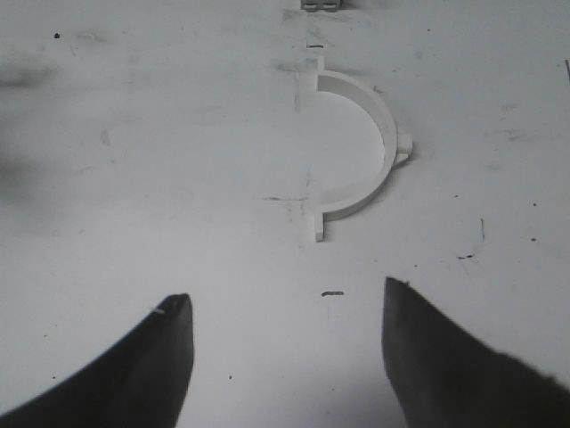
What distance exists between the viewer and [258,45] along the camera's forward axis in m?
0.387

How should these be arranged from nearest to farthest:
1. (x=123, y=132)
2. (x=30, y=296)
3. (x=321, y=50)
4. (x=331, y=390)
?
(x=331, y=390), (x=30, y=296), (x=123, y=132), (x=321, y=50)

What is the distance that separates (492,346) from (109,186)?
29.6cm

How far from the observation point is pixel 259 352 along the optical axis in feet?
0.964

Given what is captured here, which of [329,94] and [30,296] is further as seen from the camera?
[329,94]

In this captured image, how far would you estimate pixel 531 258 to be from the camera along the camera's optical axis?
12.16 inches

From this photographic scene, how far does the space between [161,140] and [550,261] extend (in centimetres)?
30.2

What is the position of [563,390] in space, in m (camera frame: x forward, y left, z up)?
(0.273, -0.174, -0.115)

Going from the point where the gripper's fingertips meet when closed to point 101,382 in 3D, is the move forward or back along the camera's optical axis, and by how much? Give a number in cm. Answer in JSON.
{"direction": "back", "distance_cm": 4.2}

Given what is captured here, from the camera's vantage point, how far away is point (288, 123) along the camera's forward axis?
0.358m

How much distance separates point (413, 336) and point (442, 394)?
0.048 ft

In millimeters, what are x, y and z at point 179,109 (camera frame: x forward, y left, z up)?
(366, 86, 79)

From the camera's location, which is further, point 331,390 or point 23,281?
point 23,281

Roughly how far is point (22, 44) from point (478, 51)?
15.77 inches

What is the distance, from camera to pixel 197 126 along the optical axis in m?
0.360

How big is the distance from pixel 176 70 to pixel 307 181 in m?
0.153

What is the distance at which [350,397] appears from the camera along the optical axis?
28.2 cm

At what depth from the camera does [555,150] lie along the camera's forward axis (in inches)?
13.33

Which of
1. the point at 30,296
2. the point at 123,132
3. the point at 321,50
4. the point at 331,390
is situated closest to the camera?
the point at 331,390

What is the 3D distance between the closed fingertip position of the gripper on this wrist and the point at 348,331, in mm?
192

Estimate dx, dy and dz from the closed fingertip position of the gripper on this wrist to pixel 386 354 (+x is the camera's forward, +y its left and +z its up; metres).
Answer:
(0.000, -0.025, -0.008)

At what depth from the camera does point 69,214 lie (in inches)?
13.20

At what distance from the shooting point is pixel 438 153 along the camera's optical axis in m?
0.342

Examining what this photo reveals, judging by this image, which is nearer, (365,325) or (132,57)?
(365,325)

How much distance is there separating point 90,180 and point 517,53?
0.365 m

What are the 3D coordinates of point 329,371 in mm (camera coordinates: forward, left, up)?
(288, -31, -109)

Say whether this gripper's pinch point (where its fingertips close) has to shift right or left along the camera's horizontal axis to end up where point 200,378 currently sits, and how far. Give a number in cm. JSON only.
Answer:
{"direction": "left", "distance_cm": 5.6}
